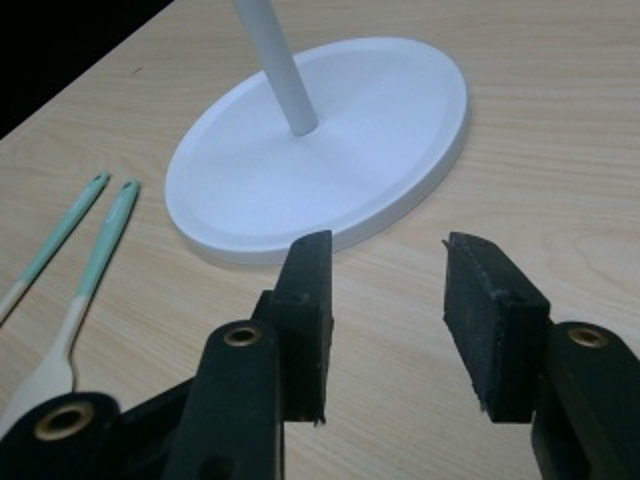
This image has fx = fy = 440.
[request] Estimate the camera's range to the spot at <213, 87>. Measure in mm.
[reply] approx. 405 millimetres
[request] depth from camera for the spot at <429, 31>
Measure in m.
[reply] approx. 0.333 metres
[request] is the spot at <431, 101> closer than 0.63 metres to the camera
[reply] yes
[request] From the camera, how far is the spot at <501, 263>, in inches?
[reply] approx. 3.3 inches
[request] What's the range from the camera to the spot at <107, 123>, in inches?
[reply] approx. 17.3 inches
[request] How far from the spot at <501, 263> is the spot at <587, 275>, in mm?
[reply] approx. 114 millimetres
